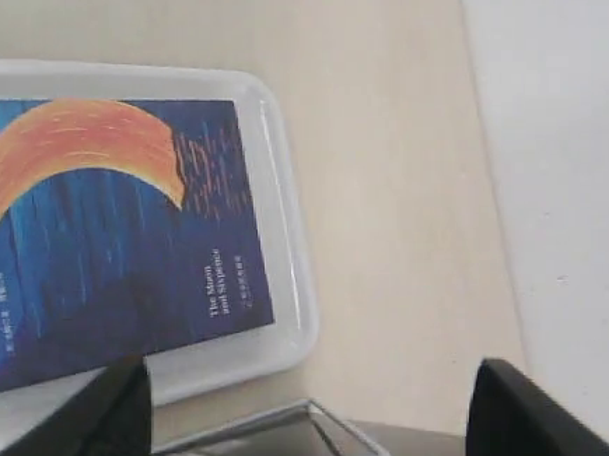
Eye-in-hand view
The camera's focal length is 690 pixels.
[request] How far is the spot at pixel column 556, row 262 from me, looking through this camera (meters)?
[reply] About 0.551 m from the camera.
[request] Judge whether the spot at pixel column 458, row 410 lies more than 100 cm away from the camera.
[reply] No.
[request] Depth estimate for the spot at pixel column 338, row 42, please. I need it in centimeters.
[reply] Roughly 51.7 cm.
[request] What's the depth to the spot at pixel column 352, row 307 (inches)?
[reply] It's about 18.9 in away.
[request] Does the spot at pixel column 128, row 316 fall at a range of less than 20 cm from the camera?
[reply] No.
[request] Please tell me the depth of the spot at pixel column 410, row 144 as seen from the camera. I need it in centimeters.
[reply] Depth: 54.4 cm.
